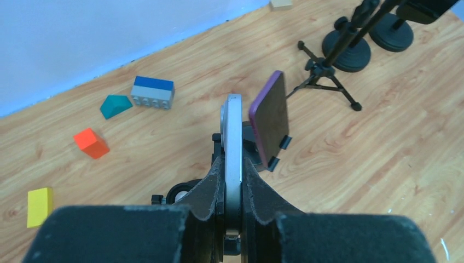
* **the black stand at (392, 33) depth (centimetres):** 55.7
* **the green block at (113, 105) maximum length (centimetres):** 5.0
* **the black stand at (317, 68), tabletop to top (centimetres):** 7.2
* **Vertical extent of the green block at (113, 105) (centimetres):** 2.1
